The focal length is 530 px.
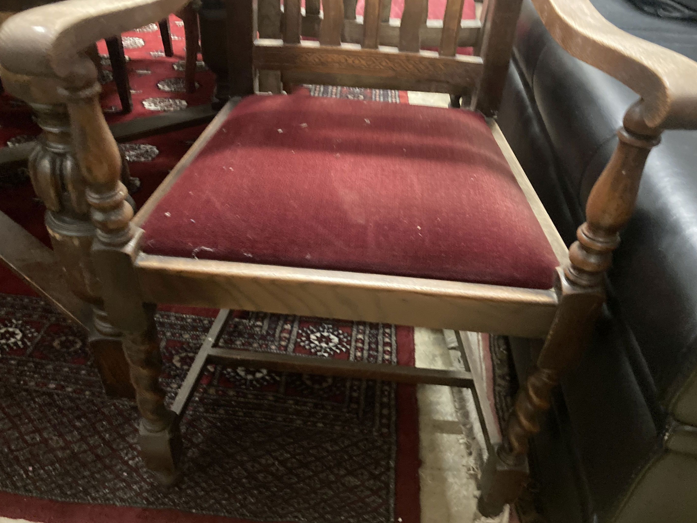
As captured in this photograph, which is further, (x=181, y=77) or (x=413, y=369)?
(x=181, y=77)

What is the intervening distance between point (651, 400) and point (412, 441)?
0.49m

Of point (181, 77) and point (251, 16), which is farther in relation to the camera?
point (181, 77)

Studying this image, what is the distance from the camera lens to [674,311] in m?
0.56

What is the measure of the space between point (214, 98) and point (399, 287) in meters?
1.53

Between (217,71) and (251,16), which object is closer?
(251,16)

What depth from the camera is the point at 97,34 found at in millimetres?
518

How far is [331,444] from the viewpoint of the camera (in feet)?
3.21

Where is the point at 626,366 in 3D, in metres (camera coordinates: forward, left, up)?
(0.67, -0.35, -0.13)

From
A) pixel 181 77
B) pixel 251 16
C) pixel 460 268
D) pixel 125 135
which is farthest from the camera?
pixel 181 77

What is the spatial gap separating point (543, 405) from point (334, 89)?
75.5 inches

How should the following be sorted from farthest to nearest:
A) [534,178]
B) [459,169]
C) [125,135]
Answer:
[125,135] > [534,178] > [459,169]

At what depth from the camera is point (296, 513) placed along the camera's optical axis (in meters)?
0.87

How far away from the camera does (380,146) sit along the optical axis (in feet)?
2.61

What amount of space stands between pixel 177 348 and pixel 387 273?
70cm

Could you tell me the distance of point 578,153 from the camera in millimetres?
866

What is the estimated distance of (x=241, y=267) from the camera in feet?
2.07

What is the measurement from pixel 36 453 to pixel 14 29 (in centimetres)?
76

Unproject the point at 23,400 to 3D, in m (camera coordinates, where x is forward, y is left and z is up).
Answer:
(1.01, 0.63, -0.27)

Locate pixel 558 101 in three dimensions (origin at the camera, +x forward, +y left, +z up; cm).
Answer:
(100, -40, 30)

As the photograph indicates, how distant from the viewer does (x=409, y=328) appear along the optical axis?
1258mm

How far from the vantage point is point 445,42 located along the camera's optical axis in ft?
3.07

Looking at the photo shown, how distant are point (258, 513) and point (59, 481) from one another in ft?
1.12
